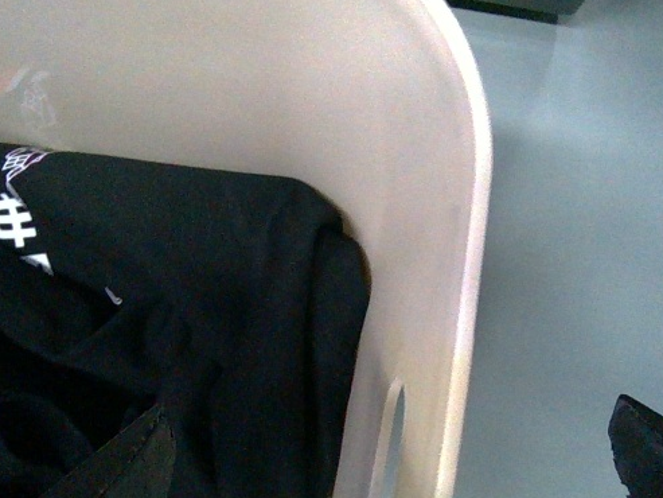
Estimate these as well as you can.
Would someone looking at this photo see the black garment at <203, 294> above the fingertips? Yes.
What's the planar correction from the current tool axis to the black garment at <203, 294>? To center the black garment at <203, 294> on the tool axis, the gripper moves 0.064 m to the left and 0.045 m down.
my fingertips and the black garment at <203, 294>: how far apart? Measured from the fingertips, the black garment at <203, 294> is 0.146 m away.
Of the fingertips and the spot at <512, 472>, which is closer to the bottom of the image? The spot at <512, 472> is nearer the bottom of the image than the fingertips.
